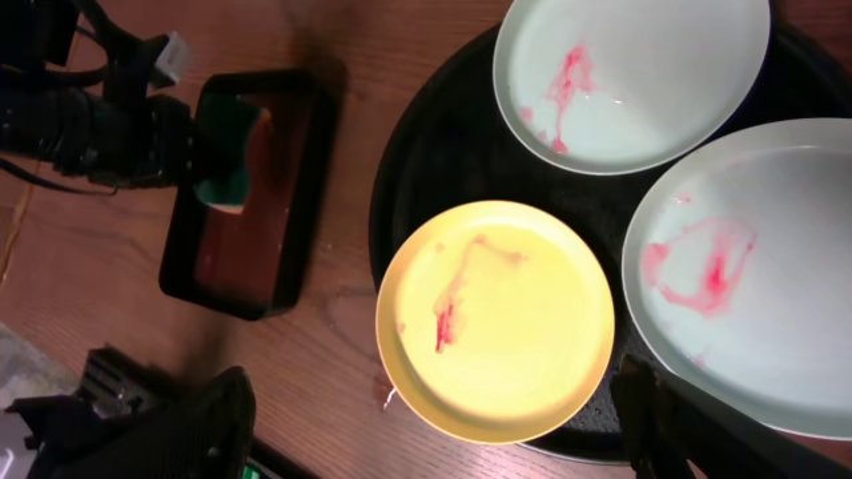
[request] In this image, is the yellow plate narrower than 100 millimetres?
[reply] No
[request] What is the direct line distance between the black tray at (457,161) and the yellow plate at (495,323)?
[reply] 150 millimetres
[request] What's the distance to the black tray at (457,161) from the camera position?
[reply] 398 millimetres
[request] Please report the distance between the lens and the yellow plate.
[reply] 354 millimetres
